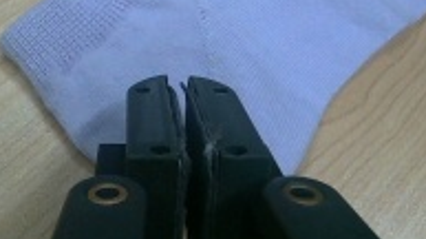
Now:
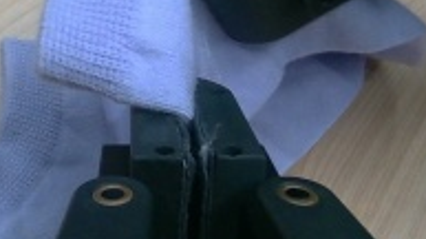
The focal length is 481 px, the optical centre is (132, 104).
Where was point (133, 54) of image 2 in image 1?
moved
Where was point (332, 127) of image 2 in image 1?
out of view
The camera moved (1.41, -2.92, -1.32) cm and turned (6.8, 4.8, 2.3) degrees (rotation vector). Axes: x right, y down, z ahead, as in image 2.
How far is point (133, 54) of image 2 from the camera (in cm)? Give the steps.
Match in image 1: it moved, so can't triangulate
Depth: about 8.5 cm
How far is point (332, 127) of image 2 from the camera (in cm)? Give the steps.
Match in image 1: out of view, so can't triangulate
Depth: about 17.7 cm
